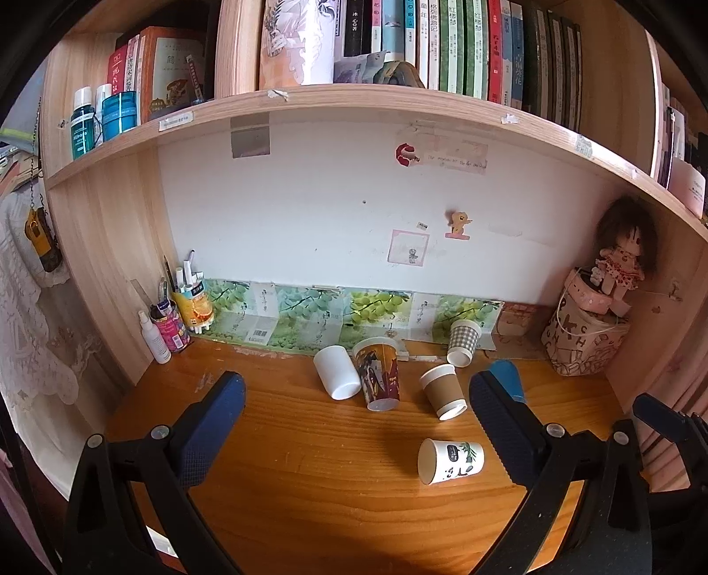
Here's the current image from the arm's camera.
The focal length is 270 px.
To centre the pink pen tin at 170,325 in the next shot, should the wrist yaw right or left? Left.
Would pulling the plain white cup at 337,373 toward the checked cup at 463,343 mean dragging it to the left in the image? No.
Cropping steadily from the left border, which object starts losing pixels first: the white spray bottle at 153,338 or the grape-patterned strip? The white spray bottle.
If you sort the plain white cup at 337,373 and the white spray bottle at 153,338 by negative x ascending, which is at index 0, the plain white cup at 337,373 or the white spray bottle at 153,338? The plain white cup.
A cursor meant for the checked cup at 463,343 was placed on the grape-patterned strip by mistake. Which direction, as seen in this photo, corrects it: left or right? Right.
